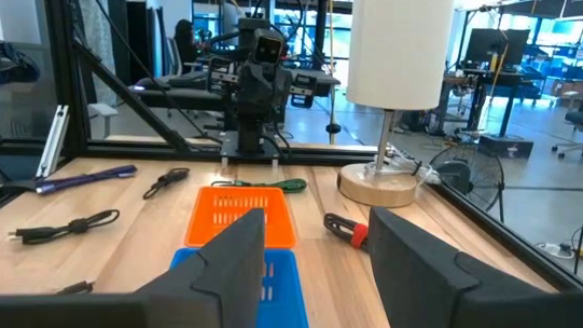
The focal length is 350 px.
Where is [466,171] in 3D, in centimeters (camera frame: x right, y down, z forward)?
(36.4, 1.5, 72.9)

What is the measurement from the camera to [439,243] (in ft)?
0.263

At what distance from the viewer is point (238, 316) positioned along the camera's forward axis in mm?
69

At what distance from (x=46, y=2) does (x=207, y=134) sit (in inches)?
16.97

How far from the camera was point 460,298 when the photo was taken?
2.41 inches

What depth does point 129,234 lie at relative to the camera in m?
0.458

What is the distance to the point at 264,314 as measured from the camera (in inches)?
11.93

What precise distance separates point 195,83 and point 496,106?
15.364ft

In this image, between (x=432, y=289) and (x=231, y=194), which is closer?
(x=432, y=289)

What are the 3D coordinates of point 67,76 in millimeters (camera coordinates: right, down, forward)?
(-431, -169, 661)

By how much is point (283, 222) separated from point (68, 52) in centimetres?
54.6

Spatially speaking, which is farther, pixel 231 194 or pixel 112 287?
pixel 231 194

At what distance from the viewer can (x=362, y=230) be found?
0.466 metres

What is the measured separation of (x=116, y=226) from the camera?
477 millimetres

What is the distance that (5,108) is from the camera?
187.7cm

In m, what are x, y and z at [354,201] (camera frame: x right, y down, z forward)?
(0.110, 0.065, 0.616)

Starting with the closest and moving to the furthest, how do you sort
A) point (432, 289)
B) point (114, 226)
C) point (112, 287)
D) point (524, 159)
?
point (432, 289) → point (112, 287) → point (114, 226) → point (524, 159)

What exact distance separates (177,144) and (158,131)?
4.5cm

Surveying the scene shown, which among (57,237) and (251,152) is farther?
(251,152)

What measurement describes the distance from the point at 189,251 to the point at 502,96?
5106 millimetres

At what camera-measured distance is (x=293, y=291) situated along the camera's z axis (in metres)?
0.290

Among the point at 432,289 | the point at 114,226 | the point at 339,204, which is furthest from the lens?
the point at 339,204

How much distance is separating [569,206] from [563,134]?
246.4cm
